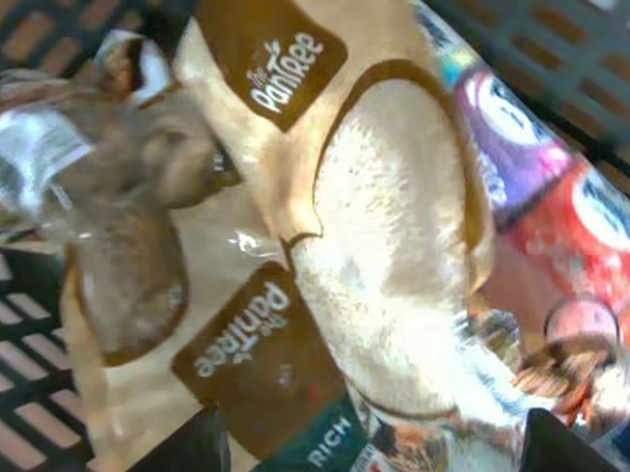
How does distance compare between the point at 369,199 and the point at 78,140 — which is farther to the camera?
the point at 78,140

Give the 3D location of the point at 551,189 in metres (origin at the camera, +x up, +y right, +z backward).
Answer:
(0.017, 0.086, -0.192)

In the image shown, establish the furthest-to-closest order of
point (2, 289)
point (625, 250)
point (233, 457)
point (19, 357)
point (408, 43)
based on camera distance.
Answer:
point (2, 289)
point (19, 357)
point (233, 457)
point (625, 250)
point (408, 43)

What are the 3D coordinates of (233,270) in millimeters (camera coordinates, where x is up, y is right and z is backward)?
(-15, -34, -244)

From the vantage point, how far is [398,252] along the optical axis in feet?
0.523

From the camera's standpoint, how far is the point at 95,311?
237 mm

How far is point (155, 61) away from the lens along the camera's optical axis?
10.43 inches

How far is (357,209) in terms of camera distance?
165mm

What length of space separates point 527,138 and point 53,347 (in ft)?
0.796

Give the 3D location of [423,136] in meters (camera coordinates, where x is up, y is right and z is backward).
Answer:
(0.028, 0.031, -0.154)

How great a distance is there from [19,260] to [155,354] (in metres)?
0.132

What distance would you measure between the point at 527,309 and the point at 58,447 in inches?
7.26

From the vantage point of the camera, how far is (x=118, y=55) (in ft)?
0.889

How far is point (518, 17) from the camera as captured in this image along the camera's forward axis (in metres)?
0.217

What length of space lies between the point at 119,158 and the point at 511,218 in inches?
6.64

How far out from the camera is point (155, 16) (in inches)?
12.58

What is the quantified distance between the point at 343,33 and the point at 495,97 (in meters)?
0.072

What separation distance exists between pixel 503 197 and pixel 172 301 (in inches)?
5.56

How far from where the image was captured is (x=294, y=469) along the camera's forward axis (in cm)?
23.4

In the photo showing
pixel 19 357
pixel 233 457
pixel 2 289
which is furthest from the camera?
pixel 2 289

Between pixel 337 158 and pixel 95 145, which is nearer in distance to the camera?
pixel 337 158

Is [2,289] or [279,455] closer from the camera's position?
[279,455]

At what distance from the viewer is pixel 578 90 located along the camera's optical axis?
9.00 inches
